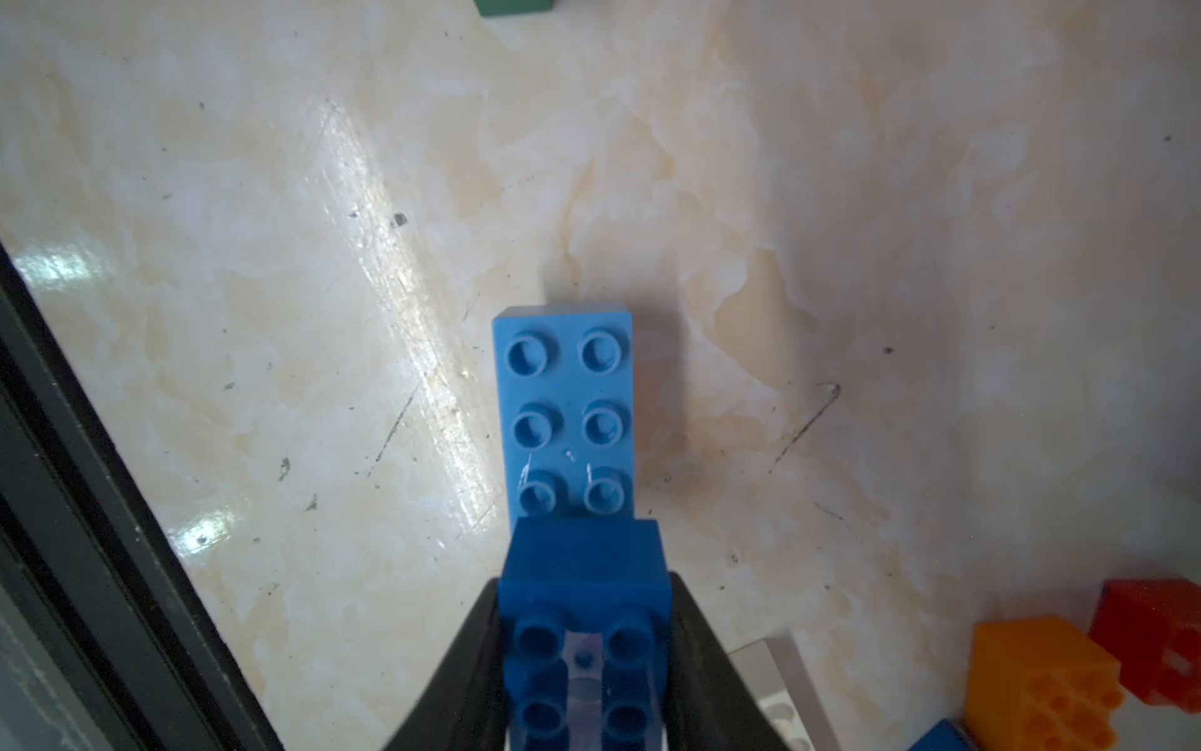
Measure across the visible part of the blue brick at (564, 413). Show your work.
Real span ≈ 3.0 cm
Endpoints: (500, 417), (632, 409)
Apparent span = √((632 − 500)² + (417 − 409)²) = 132 px
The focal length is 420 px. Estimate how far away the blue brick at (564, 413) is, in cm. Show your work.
Depth = focal length × real span ÷ apparent span = 420 × 3.0 ÷ 132 = 9.5 cm
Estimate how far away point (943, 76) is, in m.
0.118
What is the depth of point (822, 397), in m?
0.139
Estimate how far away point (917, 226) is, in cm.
12.7
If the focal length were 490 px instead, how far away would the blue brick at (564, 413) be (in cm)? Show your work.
Depth = focal length × real span ÷ apparent span = 490 × 3.0 ÷ 132 = 11.1 cm
